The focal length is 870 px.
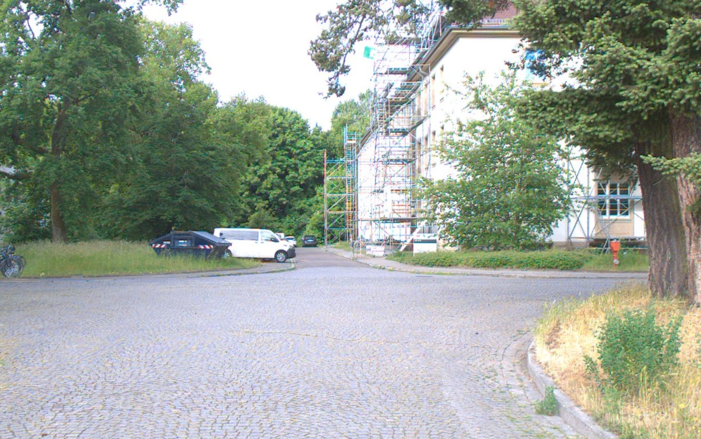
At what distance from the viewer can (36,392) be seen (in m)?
8.75

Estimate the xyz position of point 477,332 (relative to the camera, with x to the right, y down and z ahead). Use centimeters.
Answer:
(201, 171, 1393)

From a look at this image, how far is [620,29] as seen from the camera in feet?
40.6

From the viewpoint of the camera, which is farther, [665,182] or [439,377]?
[665,182]

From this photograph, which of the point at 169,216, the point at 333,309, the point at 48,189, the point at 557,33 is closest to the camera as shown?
the point at 557,33

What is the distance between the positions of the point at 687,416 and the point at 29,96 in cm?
4799

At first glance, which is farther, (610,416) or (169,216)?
(169,216)

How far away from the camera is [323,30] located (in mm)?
17085

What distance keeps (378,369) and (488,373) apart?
1258 millimetres

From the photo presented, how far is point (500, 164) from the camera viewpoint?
40519 millimetres

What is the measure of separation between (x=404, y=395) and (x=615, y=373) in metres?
1.98

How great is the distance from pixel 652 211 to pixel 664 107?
1943 mm

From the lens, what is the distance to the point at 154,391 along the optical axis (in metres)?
8.59

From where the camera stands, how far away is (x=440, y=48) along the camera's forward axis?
2030 inches

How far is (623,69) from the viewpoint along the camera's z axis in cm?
1186

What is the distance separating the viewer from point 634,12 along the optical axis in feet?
39.3

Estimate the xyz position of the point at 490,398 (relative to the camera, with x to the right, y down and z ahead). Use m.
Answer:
(1.35, 1.65, 8.47)

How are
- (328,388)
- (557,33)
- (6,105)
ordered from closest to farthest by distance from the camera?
(328,388) → (557,33) → (6,105)

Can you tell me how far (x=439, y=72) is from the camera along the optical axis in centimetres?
5353

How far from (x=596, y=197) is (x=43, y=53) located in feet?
110

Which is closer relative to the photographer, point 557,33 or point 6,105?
point 557,33

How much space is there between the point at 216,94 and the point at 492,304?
61586 mm

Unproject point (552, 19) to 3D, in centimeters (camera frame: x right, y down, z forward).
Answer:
(277, -262, 1218)
